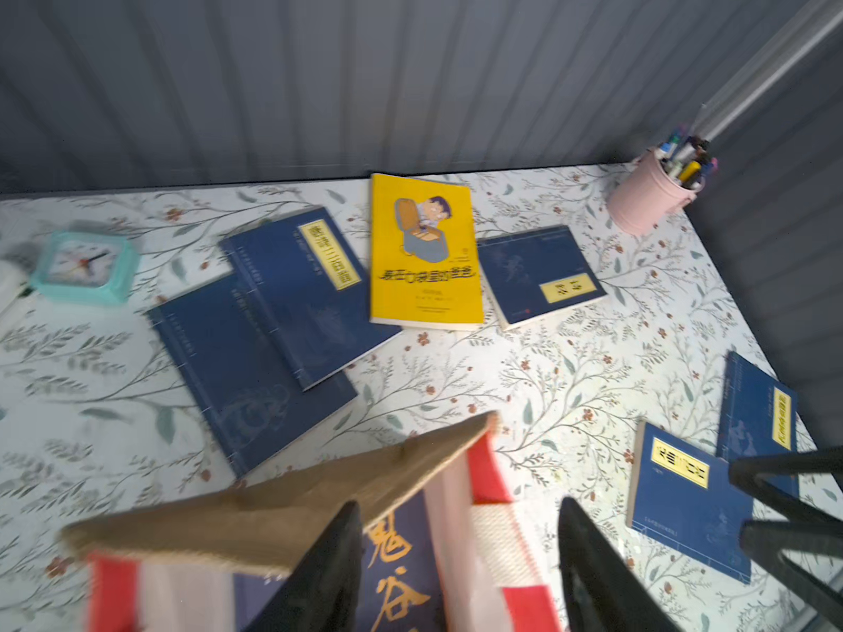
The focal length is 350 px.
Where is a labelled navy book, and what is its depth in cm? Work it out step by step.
Location: (537, 273)
Opposite edges: (527, 232), (554, 313)
Size in the image = √((554 - 527)² + (313 - 232)²) = 85 px
Real size ≈ 12.9 cm
Depth = focal length × real size / size in the image = 350 × 12.9 / 85 = 53.1 cm
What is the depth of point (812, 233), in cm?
56.5
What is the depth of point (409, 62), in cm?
39.6
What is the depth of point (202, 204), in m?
0.420
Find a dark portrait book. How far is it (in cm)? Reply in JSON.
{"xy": [758, 402], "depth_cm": 56.8}
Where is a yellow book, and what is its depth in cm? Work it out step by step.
Location: (424, 266)
Opposite edges: (372, 251), (477, 252)
Size in the image = √((477 - 372)² + (252 - 251)²) = 105 px
Real size ≈ 14.3 cm
Depth = focal length × real size / size in the image = 350 × 14.3 / 105 = 47.7 cm
